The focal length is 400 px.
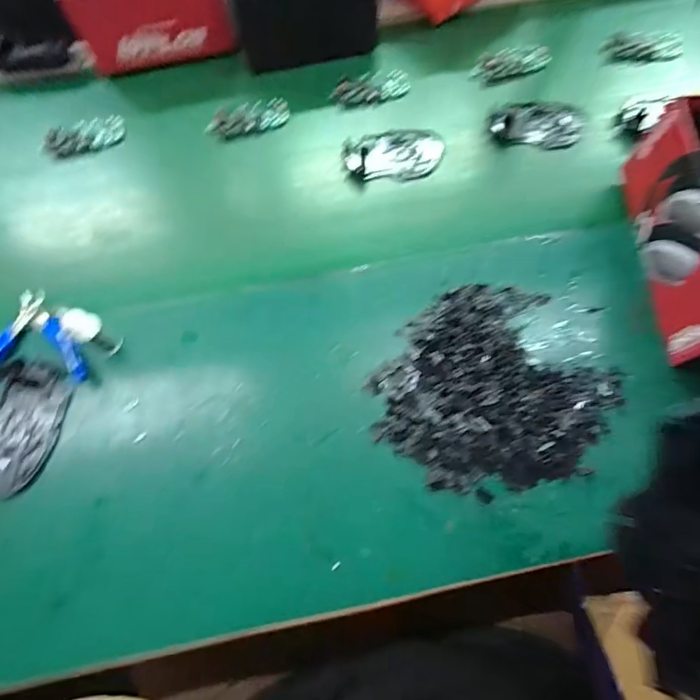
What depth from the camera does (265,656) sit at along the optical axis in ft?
1.32

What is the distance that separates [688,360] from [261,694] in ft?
1.65

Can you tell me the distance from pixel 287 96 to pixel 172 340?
1.178ft

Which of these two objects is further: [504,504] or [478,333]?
[478,333]

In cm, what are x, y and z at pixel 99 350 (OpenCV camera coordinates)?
(-24.0, 0.0, 38.5)

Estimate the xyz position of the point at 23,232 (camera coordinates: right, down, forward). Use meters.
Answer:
(-0.375, -0.135, 0.463)

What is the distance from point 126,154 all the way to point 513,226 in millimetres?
474

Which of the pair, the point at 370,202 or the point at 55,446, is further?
the point at 370,202

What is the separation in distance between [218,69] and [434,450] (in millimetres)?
576

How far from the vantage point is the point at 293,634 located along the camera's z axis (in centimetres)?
40.8

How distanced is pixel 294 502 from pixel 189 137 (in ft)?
1.50

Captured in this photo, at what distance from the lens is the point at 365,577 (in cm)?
31.9

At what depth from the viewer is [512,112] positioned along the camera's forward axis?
0.50 m

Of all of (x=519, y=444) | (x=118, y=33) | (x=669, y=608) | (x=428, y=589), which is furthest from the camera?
(x=118, y=33)

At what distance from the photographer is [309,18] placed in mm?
578

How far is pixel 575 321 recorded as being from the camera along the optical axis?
0.39m

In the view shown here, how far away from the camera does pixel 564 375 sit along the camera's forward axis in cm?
36.6

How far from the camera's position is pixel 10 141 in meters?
0.51

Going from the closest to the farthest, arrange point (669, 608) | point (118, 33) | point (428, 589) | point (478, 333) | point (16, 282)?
point (669, 608)
point (428, 589)
point (478, 333)
point (16, 282)
point (118, 33)

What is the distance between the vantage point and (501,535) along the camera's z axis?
325mm

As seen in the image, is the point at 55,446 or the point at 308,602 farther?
the point at 55,446

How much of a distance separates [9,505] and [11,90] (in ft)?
1.78

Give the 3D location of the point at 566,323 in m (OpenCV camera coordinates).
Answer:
(0.211, -0.026, 0.393)
